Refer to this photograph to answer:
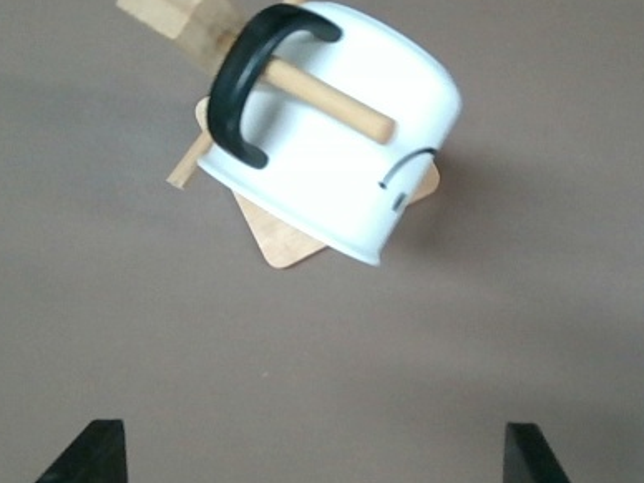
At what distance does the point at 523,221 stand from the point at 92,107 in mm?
390

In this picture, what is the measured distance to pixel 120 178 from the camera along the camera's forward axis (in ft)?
1.889

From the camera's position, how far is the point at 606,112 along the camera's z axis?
51.3 centimetres

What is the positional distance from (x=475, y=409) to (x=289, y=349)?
162 mm

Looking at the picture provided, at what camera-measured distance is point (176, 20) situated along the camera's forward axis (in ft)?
0.693

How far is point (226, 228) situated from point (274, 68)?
1.130 ft

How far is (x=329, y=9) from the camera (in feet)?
0.849

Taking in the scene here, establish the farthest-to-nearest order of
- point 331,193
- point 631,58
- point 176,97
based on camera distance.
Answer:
point 176,97
point 631,58
point 331,193

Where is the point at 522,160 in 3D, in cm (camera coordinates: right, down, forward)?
(16.6, -6.8, 52.4)

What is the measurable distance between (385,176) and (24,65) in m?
0.462

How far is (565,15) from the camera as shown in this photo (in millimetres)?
518

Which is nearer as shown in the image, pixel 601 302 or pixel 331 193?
pixel 331 193

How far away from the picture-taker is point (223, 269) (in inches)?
22.09

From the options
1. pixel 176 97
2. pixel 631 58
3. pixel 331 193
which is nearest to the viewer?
pixel 331 193

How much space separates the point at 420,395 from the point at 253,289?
0.547 ft

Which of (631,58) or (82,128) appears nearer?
(631,58)

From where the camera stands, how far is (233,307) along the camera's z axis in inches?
22.02

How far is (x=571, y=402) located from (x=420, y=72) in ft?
1.203

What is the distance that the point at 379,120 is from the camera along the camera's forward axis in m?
0.204

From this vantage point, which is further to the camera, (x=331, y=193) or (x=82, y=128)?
(x=82, y=128)

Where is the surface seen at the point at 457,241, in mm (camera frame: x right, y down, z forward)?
(113, 0, 531)

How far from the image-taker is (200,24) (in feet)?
0.723

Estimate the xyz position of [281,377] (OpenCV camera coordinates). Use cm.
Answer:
(-3.4, 11.5, 55.2)
